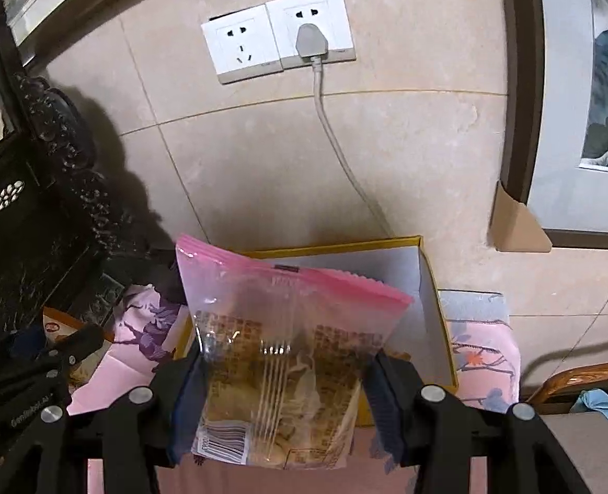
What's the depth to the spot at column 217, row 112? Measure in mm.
Depth: 391 mm.
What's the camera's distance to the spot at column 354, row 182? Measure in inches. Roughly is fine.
That's 16 in.
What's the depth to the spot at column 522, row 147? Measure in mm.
Depth: 278 mm.
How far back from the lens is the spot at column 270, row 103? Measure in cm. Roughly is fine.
It's 37 cm away.
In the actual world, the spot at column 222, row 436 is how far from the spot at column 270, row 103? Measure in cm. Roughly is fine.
Around 36 cm, point to point.
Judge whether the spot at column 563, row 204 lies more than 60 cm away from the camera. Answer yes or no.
No.
